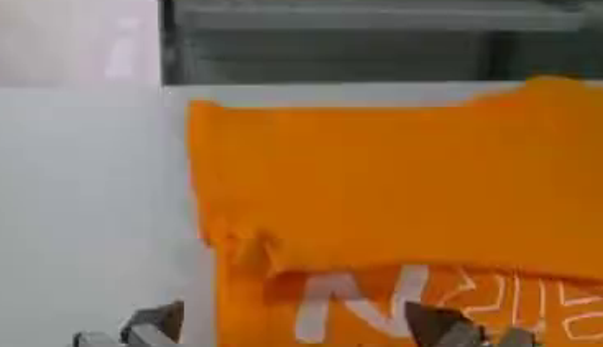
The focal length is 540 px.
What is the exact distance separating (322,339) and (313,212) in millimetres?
105

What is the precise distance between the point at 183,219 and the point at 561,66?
4.161ft

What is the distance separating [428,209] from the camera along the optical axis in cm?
36.6

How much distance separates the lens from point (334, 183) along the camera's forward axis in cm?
38.5

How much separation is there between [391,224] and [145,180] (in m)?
0.168

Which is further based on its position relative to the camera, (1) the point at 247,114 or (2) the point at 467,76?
(2) the point at 467,76

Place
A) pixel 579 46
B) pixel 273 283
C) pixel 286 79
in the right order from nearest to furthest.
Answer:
pixel 273 283
pixel 579 46
pixel 286 79

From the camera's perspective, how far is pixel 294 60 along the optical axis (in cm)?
147.7

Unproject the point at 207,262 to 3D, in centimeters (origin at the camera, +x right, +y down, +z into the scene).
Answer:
(-5.3, 5.0, 30.0)

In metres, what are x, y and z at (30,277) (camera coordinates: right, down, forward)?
(-0.143, 0.055, 0.276)

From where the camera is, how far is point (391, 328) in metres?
0.268

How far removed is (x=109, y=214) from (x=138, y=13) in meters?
1.366

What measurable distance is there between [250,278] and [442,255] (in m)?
0.115

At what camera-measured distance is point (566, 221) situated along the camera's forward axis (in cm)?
36.7

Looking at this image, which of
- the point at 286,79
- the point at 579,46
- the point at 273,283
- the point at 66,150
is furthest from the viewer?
the point at 286,79

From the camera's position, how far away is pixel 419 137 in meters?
0.463

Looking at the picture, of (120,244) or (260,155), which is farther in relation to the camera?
(260,155)

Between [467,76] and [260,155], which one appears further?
[467,76]

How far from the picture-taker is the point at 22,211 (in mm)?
325

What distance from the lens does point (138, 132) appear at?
1.411 ft

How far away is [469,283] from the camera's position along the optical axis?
0.302 meters

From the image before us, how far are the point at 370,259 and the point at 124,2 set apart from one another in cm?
144.6

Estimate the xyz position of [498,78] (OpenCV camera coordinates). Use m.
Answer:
(0.555, -0.269, 1.579)
